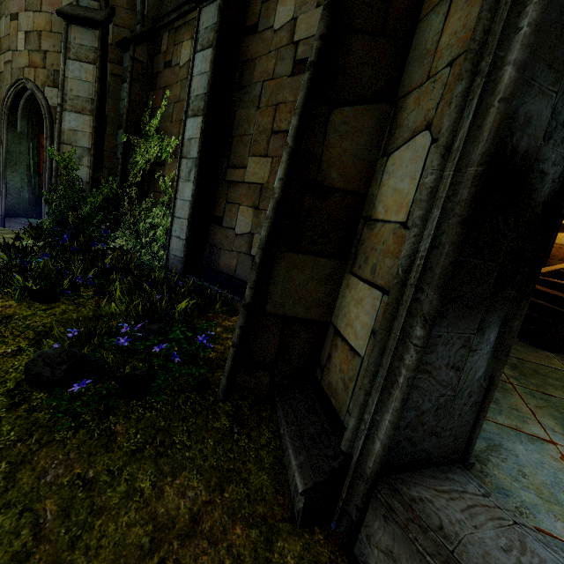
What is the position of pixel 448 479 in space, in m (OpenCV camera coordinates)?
(0.98, 1.17, 1.66)

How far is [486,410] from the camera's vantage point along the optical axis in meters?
1.69

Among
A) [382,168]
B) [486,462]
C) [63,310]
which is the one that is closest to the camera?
[382,168]

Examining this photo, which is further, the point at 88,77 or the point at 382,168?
the point at 88,77

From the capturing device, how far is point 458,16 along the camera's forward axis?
153 centimetres

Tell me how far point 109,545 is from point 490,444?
283 centimetres

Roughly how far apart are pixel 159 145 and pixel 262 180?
4.04 metres

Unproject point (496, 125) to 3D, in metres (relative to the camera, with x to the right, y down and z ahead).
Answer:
(0.89, -0.65, 1.17)

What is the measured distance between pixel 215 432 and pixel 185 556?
2.36 ft

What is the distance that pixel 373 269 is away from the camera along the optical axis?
1.91 meters

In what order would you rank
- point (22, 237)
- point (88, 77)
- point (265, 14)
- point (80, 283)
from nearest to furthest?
point (80, 283) < point (265, 14) < point (22, 237) < point (88, 77)

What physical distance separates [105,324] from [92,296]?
1.17 m

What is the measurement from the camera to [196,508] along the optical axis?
5.44 ft

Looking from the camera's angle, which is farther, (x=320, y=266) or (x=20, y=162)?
(x=20, y=162)

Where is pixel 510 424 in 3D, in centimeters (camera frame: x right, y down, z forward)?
(222, 138, 274)

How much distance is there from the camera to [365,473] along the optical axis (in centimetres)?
159

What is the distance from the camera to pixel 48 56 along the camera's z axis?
24.0 ft

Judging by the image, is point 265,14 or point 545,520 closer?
point 545,520

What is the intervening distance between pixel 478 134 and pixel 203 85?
214 inches

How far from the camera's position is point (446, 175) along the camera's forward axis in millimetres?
1344

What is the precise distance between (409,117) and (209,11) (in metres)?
5.40

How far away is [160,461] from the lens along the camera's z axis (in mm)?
1825

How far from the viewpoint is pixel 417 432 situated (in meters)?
1.59
